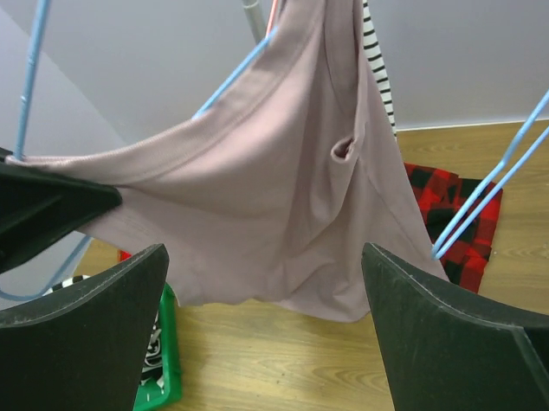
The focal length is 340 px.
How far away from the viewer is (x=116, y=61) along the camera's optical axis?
2.601 ft

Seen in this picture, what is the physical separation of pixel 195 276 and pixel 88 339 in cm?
21.3

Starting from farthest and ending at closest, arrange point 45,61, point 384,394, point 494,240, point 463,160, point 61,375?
point 45,61 > point 463,160 > point 494,240 > point 384,394 > point 61,375

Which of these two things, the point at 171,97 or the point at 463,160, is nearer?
the point at 463,160

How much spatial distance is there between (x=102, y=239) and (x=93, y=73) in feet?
2.506

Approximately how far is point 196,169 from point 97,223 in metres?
0.080

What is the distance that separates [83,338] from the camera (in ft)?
0.279

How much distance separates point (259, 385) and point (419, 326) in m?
0.510

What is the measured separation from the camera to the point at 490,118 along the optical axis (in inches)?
26.89

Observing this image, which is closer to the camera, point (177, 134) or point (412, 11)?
point (177, 134)

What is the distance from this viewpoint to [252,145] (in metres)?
0.241

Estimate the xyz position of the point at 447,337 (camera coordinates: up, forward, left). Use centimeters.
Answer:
(-2.9, 7.3, -3.8)

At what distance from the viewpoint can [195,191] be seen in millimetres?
247

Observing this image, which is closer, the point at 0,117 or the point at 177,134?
the point at 177,134

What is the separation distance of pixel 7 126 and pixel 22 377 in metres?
0.870

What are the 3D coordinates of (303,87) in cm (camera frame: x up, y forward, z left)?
(8.4, 24.3, -2.1)

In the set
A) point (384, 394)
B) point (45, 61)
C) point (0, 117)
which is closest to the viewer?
point (384, 394)

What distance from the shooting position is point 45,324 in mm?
71

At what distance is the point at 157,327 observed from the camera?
0.568 meters

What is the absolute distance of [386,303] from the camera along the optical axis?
0.375 ft

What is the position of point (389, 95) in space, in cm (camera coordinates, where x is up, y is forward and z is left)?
(17.6, 54.0, -18.3)

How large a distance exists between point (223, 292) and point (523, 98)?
26.33 inches

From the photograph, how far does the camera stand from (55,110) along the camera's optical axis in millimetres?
829
